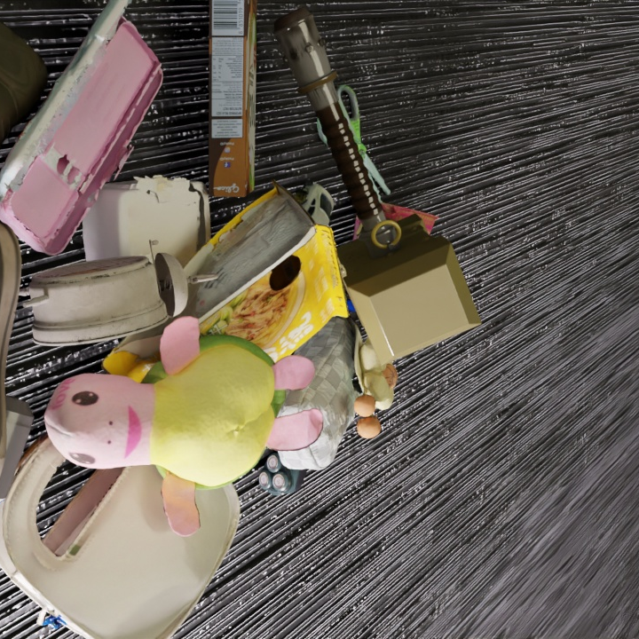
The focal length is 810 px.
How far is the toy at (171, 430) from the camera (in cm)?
68.2
